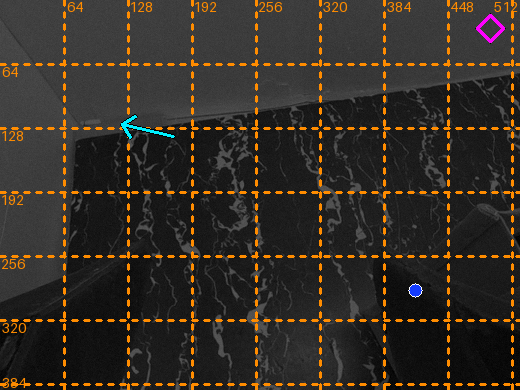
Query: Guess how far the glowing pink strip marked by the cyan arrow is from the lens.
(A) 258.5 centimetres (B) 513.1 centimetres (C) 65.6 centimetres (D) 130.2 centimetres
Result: C
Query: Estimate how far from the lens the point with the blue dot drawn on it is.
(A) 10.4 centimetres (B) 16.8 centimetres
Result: A
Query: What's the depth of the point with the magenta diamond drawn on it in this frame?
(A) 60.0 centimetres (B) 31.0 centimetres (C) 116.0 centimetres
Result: A
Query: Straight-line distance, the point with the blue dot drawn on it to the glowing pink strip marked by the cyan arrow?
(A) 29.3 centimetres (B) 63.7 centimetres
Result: B
